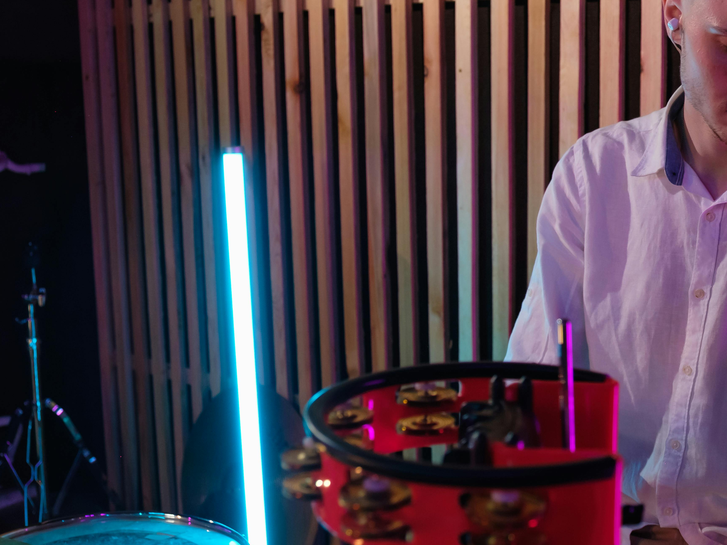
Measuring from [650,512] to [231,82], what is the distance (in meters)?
1.97

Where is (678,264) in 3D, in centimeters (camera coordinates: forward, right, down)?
(158, 50, -1)

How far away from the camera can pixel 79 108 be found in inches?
146

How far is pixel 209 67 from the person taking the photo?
315 cm

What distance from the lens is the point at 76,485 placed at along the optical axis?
3.88 m

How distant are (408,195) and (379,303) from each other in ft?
1.04

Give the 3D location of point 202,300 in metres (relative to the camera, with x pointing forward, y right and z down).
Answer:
(3.34, -0.52, 0.09)

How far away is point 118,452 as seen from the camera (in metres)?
3.84

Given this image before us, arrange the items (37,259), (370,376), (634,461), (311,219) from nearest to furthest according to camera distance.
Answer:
(370,376), (634,461), (311,219), (37,259)

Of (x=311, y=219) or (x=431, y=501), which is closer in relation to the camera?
(x=431, y=501)

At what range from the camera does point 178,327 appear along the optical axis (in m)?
3.41

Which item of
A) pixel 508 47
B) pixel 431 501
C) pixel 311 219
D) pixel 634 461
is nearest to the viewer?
pixel 431 501

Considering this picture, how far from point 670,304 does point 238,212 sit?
48.4 inches

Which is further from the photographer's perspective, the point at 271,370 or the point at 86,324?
the point at 86,324

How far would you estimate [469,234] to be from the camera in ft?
8.04

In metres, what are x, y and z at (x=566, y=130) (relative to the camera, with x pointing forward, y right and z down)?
(2.20, 0.45, -0.31)

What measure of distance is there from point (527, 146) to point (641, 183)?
74 centimetres

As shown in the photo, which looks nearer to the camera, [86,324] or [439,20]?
[439,20]

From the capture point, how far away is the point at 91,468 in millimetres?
3337

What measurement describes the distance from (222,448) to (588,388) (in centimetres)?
235

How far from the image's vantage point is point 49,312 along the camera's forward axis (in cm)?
372

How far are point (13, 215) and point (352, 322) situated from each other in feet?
4.71

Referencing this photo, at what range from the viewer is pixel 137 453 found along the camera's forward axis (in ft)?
12.3
